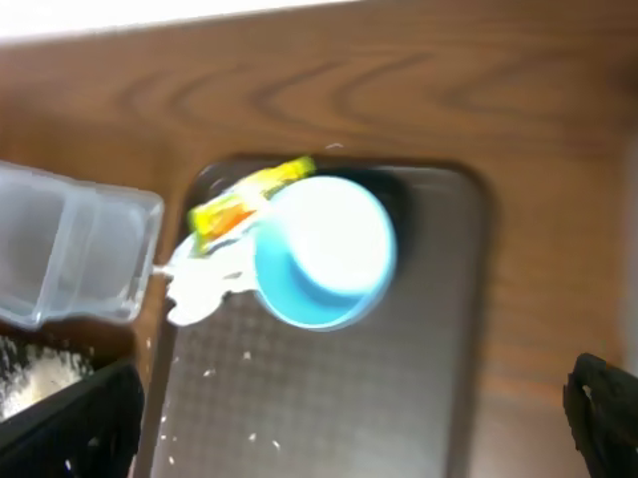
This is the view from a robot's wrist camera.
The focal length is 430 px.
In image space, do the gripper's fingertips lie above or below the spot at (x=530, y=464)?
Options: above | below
above
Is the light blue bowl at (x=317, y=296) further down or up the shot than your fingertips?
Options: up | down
up
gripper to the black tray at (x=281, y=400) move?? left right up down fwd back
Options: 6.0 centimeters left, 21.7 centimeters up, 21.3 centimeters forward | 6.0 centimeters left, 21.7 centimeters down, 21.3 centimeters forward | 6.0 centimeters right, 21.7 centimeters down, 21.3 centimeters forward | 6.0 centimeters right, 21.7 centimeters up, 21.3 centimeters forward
6.0 centimeters left, 21.7 centimeters down, 21.3 centimeters forward
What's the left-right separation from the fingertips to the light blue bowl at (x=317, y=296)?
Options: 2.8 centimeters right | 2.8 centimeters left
2.8 centimeters left
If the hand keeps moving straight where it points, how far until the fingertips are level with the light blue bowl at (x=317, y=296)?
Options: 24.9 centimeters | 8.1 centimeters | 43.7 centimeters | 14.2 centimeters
24.9 centimeters
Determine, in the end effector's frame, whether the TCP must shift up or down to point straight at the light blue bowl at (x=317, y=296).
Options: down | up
down
